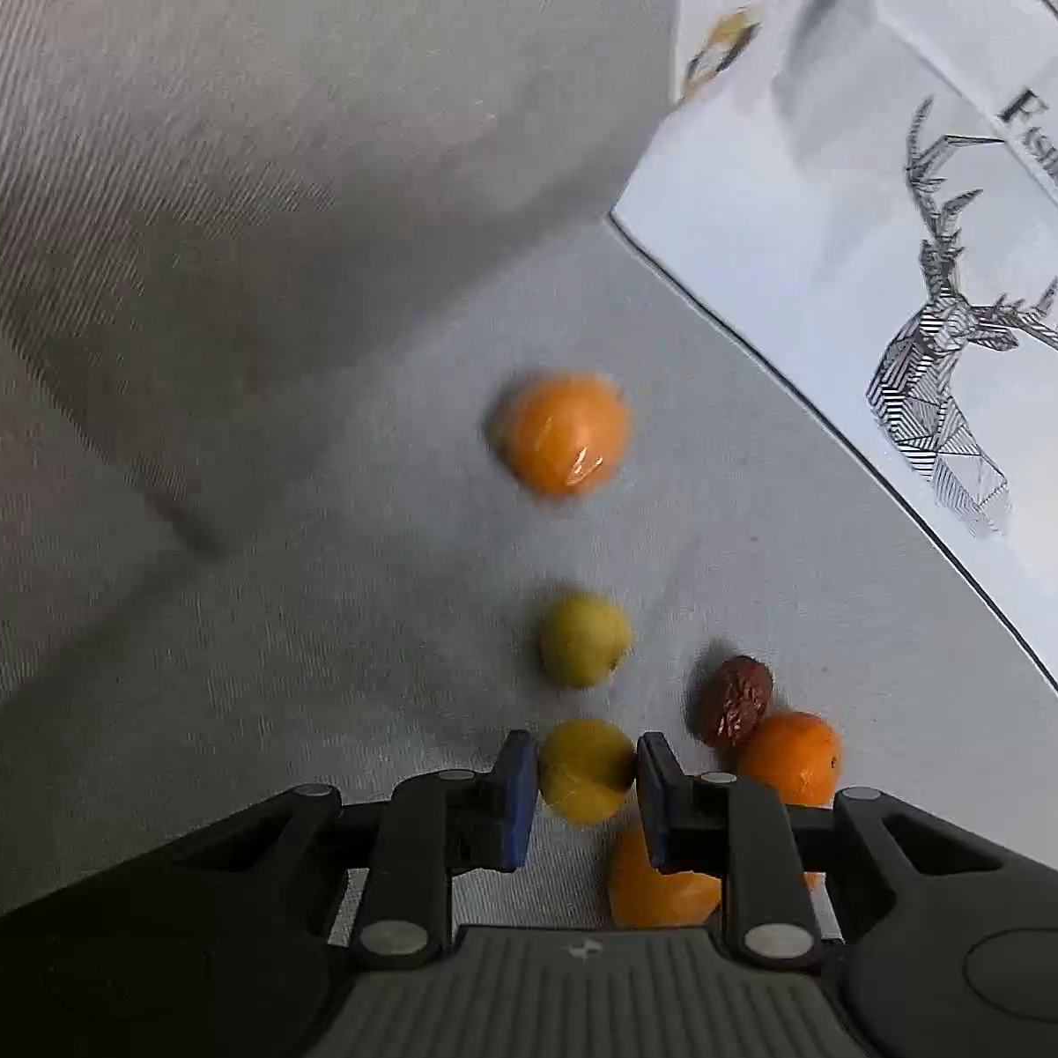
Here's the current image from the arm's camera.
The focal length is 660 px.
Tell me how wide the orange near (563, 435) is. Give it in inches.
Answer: That'd be about 1.6 in.
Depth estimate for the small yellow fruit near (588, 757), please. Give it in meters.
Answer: It's 0.150 m away.
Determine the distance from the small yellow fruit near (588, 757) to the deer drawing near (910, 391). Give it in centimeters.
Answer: Approximately 26.9 cm.
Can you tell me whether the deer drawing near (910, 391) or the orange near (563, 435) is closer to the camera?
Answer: That would be the orange.
